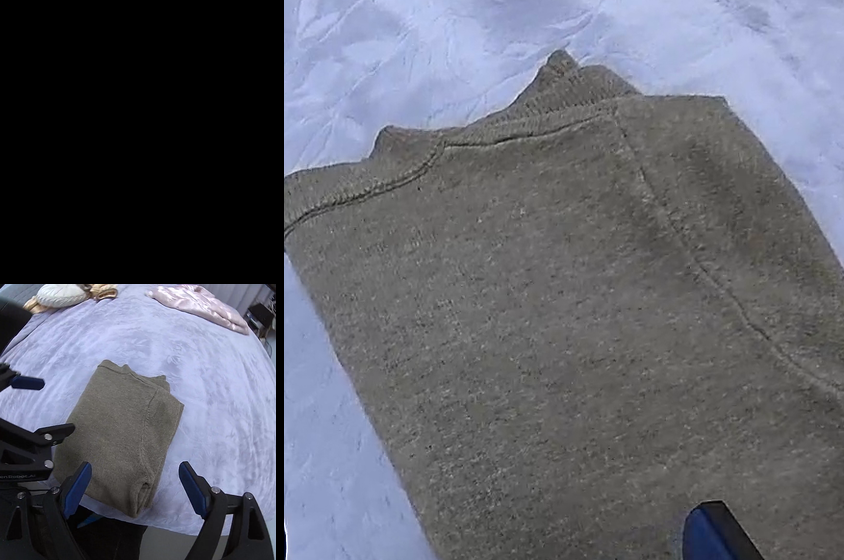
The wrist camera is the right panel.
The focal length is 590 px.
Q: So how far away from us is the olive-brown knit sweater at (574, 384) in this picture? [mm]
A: Its depth is about 249 millimeters.
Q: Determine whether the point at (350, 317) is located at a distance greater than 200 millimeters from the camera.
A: yes
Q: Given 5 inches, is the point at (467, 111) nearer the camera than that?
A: no
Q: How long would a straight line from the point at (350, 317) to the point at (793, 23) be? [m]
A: Around 0.337 meters.
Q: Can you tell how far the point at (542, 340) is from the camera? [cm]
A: Its depth is about 25.4 centimeters.
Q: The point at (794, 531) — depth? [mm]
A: Roughly 234 millimeters.
